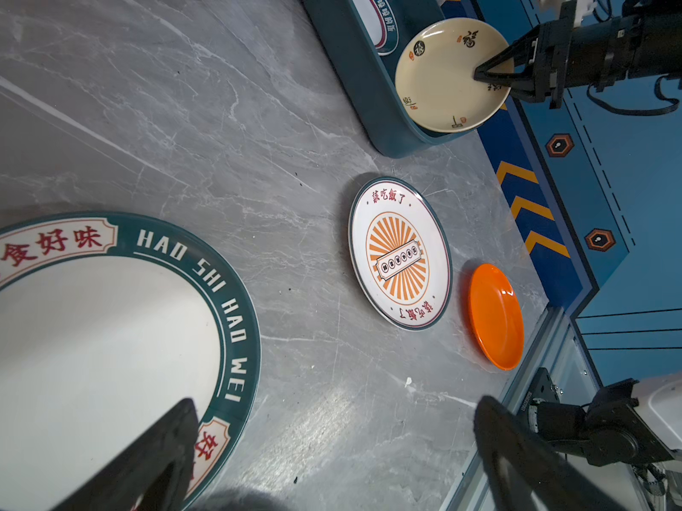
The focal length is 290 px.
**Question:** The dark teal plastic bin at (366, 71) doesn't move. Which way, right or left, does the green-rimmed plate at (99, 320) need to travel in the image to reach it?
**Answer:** right

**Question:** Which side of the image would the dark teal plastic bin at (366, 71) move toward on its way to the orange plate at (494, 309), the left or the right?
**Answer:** right

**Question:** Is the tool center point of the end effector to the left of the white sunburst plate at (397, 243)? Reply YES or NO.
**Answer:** YES

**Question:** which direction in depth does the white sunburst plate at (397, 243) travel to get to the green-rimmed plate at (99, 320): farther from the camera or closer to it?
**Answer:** closer

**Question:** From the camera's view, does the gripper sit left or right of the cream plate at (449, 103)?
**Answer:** left

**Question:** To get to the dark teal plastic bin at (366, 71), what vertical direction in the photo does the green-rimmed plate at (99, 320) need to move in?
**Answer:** up

